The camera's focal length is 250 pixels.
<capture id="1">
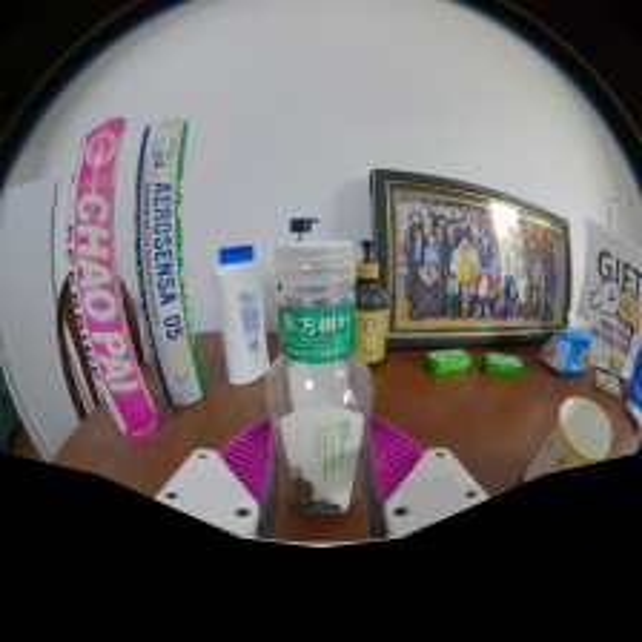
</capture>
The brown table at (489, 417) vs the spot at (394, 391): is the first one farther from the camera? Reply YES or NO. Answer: NO
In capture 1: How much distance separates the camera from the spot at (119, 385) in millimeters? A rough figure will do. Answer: about 196 mm
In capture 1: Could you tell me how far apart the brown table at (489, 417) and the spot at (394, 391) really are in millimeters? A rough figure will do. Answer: about 146 mm
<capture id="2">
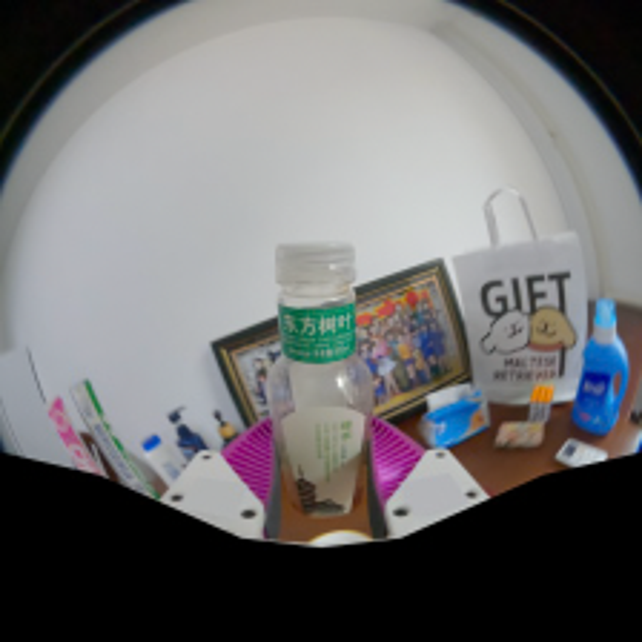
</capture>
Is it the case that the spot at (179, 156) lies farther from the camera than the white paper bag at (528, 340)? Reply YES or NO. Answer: YES
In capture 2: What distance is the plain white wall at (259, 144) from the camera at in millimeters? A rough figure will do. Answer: about 559 mm
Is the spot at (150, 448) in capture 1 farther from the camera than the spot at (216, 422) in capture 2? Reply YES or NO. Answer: NO
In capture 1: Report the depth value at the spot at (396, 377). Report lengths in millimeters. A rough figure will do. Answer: about 375 mm
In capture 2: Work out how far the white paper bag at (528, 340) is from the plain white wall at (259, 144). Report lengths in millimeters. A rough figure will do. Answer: about 812 mm
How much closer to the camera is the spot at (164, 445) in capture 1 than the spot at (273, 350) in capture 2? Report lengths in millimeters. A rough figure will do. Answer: 348 mm
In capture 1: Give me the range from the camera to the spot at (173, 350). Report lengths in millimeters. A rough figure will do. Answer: about 268 mm
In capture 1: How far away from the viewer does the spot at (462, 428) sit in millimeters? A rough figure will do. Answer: about 250 mm
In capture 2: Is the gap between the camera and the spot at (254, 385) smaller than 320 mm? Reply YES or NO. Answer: NO
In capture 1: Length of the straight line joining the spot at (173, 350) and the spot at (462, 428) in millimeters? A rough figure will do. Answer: about 368 mm
